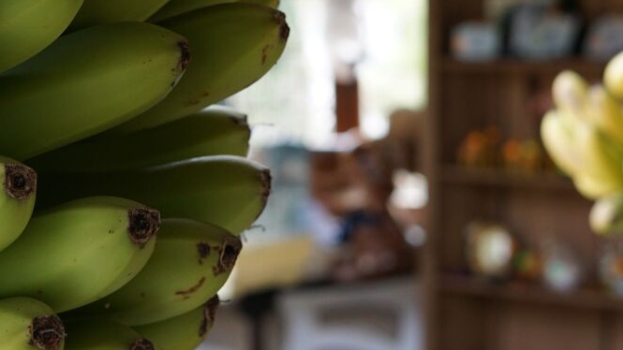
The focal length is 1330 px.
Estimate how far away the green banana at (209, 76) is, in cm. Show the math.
Opposite edges: (120, 130), (283, 13)
Real size ≈ 8.9 cm
Size in pixels = sqrt((283 - 120)^2 + (130 - 13)^2) = 201 px
Depth = focal length * real size / size in pixels = 1330 * 8.9 / 201 = 58.9 cm
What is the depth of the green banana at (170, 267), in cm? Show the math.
Opposite edges: (215, 225), (132, 326)
Real size ≈ 5.3 cm
Size in pixels = sqrt((215 - 132)^2 + (326 - 225)^2) = 131 px
Depth = focal length * real size / size in pixels = 1330 * 5.3 / 131 = 53.8 cm
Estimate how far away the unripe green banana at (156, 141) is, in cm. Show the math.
Opposite edges: (29, 162), (251, 134)
Real size ≈ 10.1 cm
Size in pixels = sqrt((251 - 29)^2 + (162 - 134)^2) = 224 px
Depth = focal length * real size / size in pixels = 1330 * 10.1 / 224 = 60.0 cm
